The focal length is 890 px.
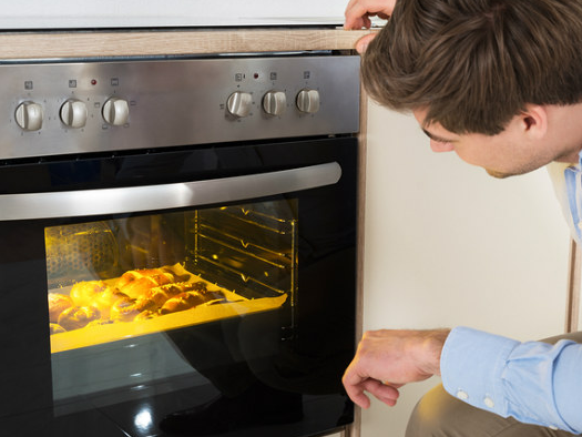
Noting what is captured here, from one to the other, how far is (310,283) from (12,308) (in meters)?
0.49

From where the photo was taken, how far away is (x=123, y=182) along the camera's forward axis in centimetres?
128

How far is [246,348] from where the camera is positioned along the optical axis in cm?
146

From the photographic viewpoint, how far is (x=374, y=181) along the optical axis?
153 centimetres

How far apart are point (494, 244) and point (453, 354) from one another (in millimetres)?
690

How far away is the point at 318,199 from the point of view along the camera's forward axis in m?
1.47

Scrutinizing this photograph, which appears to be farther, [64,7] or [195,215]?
[64,7]

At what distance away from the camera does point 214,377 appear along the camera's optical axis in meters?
1.44

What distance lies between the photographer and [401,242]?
5.20 ft

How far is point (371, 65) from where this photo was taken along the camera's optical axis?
100 cm

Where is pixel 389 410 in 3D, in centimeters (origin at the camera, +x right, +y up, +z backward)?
(18, -35, -164)

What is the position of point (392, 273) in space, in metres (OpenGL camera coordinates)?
(0.18, -0.10, -1.59)

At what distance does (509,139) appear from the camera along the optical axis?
3.21 ft

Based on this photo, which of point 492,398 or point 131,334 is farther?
point 131,334

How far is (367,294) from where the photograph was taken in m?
1.57

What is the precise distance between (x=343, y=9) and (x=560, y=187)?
3.25ft

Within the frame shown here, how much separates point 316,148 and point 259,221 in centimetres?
15

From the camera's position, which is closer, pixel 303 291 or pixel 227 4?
pixel 303 291

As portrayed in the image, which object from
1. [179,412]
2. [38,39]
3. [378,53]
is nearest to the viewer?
[378,53]

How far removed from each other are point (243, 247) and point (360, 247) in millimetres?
233

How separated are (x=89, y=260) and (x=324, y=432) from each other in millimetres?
551

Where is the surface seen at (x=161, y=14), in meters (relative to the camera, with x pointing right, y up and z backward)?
(-0.27, 0.43, -1.88)

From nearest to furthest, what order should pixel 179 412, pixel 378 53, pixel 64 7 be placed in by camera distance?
pixel 378 53 < pixel 179 412 < pixel 64 7
